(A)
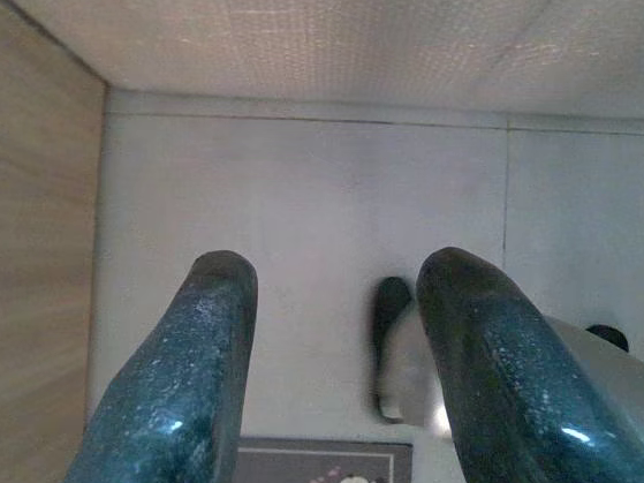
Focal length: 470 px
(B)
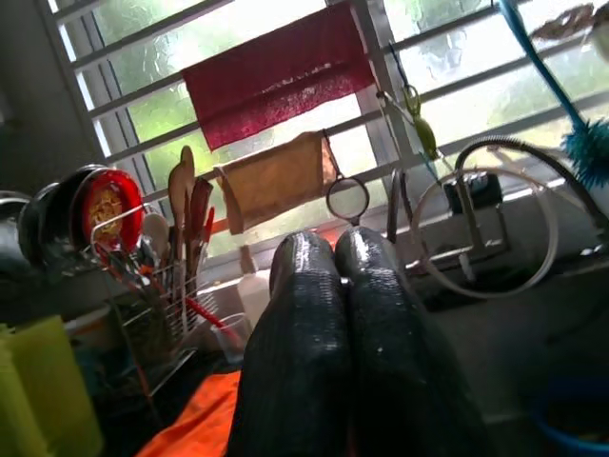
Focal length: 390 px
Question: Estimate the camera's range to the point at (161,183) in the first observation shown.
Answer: ~0.640 meters

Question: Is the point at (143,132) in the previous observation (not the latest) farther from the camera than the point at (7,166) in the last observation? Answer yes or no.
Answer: no

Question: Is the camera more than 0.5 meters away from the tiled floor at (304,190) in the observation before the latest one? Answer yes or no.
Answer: yes

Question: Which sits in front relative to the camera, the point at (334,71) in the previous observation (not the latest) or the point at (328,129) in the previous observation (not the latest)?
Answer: the point at (334,71) in the previous observation (not the latest)

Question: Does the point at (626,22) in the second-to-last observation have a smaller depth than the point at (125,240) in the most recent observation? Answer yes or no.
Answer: yes

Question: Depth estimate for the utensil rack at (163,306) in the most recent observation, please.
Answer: ~0.613 meters

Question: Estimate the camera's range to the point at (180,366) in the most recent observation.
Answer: ~0.695 meters

